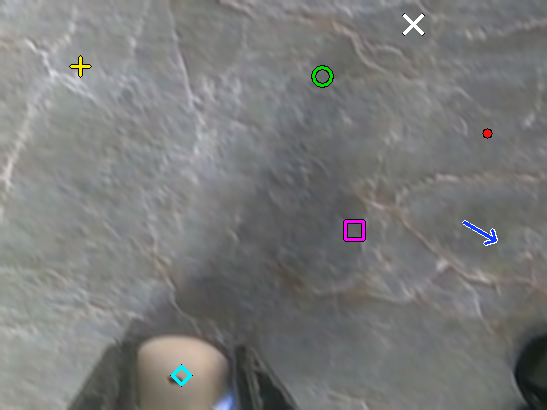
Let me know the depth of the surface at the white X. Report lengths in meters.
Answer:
0.136 m.
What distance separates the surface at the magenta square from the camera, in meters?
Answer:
0.145 m.
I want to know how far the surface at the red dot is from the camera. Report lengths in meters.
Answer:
0.141 m.
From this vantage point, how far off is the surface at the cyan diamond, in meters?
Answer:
0.144 m.
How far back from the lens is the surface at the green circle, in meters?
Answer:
0.137 m.
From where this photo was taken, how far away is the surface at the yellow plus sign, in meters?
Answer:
0.135 m.
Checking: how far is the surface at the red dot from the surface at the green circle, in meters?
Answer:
0.029 m.
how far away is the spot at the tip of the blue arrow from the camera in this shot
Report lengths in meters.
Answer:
0.147 m.
